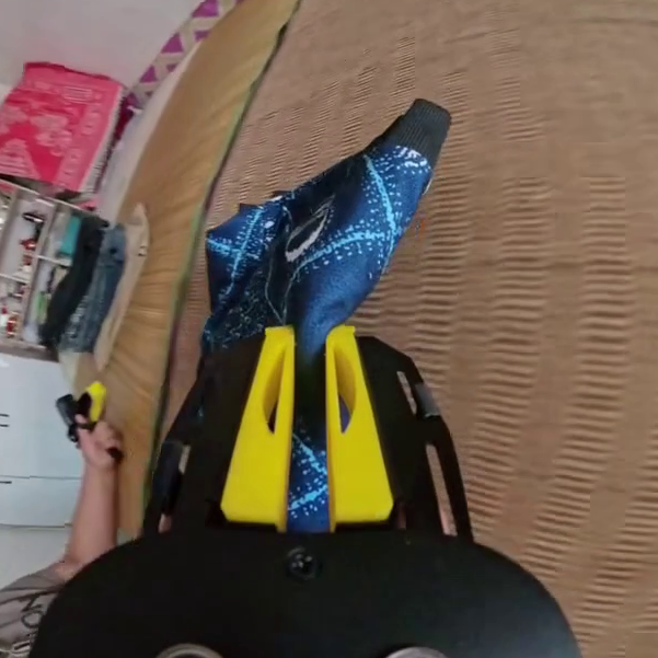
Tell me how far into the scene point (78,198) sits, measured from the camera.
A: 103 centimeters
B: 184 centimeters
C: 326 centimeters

B

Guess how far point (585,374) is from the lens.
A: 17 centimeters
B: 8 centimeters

A

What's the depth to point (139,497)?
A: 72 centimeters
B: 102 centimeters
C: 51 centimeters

C

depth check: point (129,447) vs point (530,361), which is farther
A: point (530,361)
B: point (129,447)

B

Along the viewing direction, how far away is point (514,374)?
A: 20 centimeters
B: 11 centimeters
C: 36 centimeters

A

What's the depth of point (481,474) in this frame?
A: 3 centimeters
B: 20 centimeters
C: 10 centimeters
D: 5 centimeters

B

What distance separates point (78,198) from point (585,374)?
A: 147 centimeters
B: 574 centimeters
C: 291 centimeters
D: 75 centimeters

C

